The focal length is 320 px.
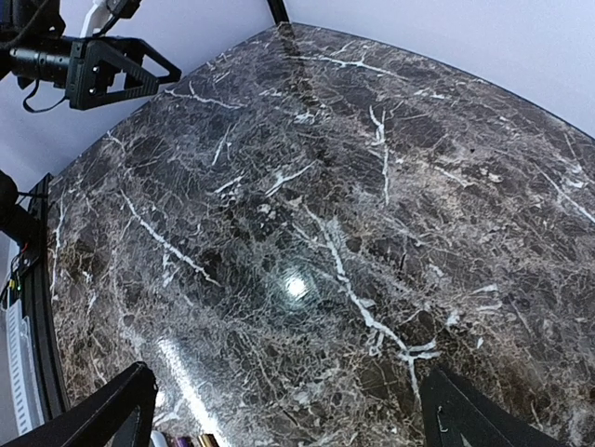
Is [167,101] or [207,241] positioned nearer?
[207,241]

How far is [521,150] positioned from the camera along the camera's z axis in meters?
0.30

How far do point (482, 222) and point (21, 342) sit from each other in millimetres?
618

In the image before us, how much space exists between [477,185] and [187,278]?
0.32 meters

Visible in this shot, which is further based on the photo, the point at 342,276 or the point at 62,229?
the point at 62,229

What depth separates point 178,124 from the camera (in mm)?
526

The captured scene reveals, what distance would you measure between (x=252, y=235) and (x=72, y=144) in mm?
586

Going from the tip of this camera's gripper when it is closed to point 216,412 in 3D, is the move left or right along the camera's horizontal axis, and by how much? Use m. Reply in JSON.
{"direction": "left", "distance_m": 0.063}

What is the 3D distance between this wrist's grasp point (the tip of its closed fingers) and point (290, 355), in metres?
0.17

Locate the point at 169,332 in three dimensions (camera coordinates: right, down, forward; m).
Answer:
(-0.120, 0.109, 0.294)

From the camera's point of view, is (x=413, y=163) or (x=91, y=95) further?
(x=413, y=163)

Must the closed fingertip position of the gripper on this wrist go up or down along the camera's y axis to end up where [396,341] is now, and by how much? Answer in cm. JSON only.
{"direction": "down", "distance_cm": 4.2}

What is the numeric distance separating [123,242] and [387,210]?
335mm

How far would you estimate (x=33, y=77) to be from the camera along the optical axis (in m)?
0.25

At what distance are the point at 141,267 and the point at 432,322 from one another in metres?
0.32

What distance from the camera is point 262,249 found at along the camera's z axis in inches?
12.69

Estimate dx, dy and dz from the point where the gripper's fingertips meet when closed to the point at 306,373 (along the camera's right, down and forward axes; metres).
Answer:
(0.014, 0.069, 0.146)

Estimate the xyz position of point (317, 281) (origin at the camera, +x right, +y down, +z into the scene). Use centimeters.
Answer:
(2.6, 5.2, 28.5)

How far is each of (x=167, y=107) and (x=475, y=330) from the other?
24.70 inches

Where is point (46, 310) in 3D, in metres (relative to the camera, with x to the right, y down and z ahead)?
(-0.358, 0.127, 0.365)

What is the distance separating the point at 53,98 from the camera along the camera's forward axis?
53.2 cm

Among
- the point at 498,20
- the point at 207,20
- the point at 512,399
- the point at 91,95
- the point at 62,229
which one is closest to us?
the point at 512,399

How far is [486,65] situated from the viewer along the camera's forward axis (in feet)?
1.28

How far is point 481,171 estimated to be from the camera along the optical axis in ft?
0.98

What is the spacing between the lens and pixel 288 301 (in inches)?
11.11

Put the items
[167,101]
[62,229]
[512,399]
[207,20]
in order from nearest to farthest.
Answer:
[512,399]
[62,229]
[167,101]
[207,20]

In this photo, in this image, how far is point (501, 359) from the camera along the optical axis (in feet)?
0.65
